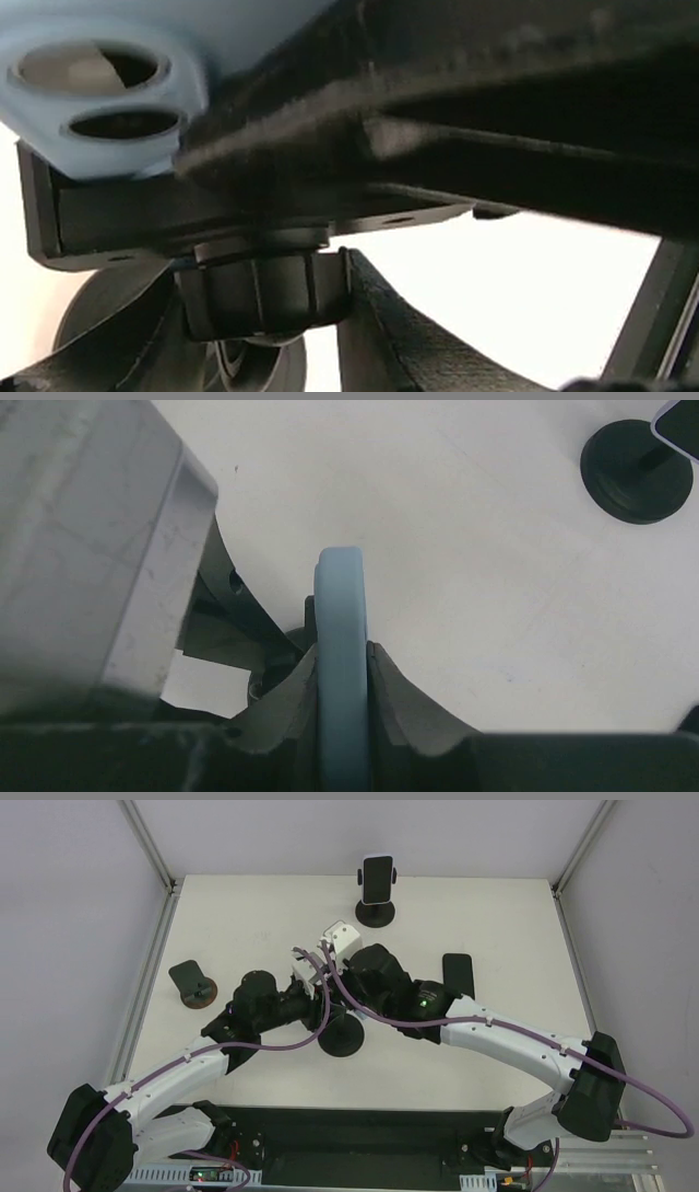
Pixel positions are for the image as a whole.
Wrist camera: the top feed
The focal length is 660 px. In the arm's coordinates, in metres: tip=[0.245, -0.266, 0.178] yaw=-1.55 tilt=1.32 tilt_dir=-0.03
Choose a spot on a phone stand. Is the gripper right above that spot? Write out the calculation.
Phone stand: at (261, 285)
Spot straight below the gripper: (271, 262)
Gap right in the picture ≈ -0.008 m
Gap up in the picture ≈ -0.014 m
Picture right, in the arm's axes = (cos(yaw), sin(yaw)) = (cos(-1.55), sin(-1.55)) = (0.021, -1.000)
Picture up, in the arm's axes = (-sin(yaw), cos(yaw)) = (1.000, 0.021)
Move = gap right · picture right + gap up · picture up = -0.008 · (0.021, -1.000) + (-0.014) · (1.000, 0.021) = (-0.014, 0.008) m
Target = tip + move = (0.245, -0.266) + (-0.014, 0.008) = (0.231, -0.258) m
Length of the move = √((-0.014)² + 0.008²) = 0.016 m
Lined up (within 0.02 m)? 0.016 < 0.02, so yes
